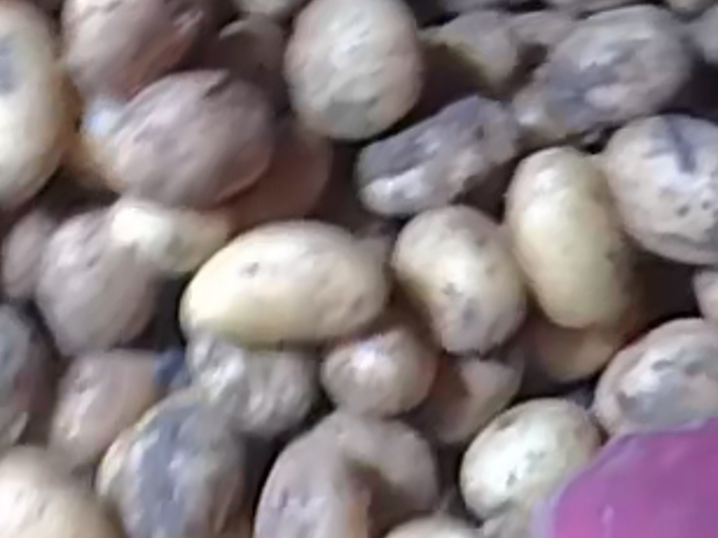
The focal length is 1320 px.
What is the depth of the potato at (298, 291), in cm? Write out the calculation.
Endpoints: (184, 291), (390, 291)
Actual size ≈ 7.1 cm
Apparent size = 390 - 184 = 206 px
Distance = focal length · actual size / apparent size = 1320 · 7.1 / 206 = 45.5 cm
